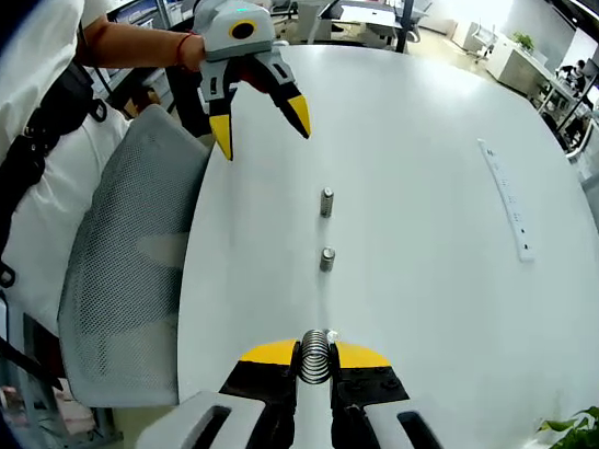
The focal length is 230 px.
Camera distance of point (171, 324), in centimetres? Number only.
28.2
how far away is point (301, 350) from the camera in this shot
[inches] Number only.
4.0
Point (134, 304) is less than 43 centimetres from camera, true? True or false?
True
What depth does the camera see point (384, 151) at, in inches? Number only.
14.9
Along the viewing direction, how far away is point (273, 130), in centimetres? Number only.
41.3
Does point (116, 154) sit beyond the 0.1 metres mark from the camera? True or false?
True
